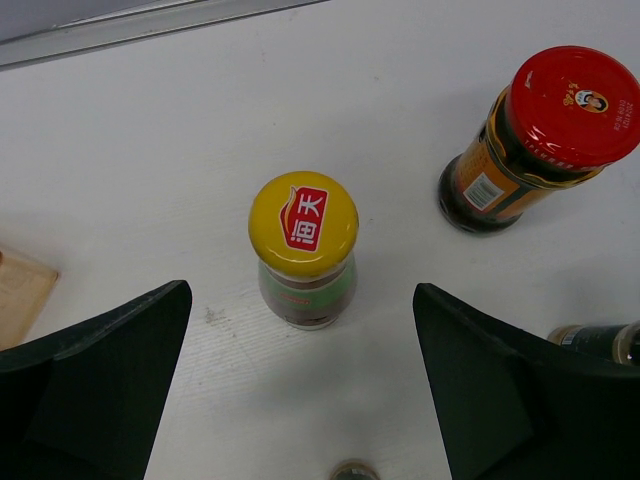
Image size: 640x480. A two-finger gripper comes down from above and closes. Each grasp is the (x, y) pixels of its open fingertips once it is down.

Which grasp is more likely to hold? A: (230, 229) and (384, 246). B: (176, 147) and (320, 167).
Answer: A

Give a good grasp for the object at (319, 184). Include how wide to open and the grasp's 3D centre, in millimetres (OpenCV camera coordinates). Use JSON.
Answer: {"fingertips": [[229, 253], [382, 238]], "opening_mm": 56, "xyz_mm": [-3, 0, 141]}

